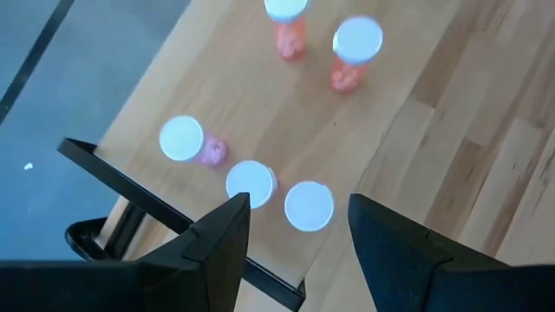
Q1. aligned with the pink bottle at <189, 144> within 33 mm?
A1. No.

Q2. Relative to my fingertips, how far to the side is the white cap at <309, 198>?
A2. 6 mm right.

Q3. Approach-axis distance from fingertips to the white cap at <309, 198>, please.
A3. 38 mm.

